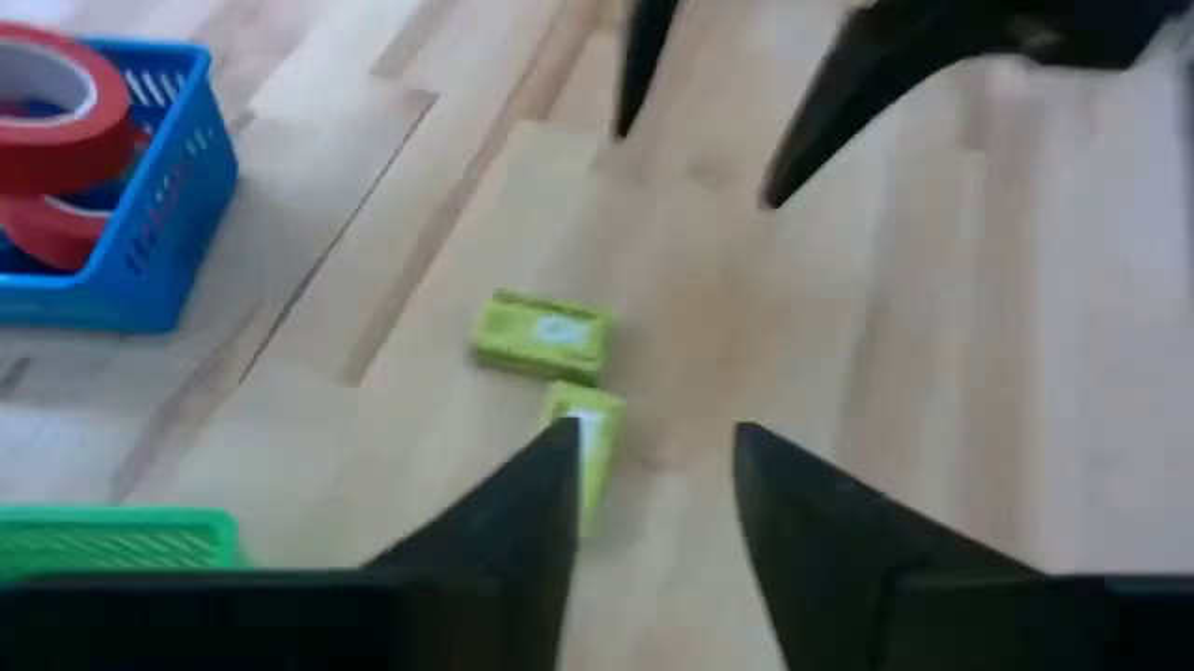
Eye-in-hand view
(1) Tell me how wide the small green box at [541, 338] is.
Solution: ~0.029 metres
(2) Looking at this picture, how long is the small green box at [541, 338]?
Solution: ~0.048 metres
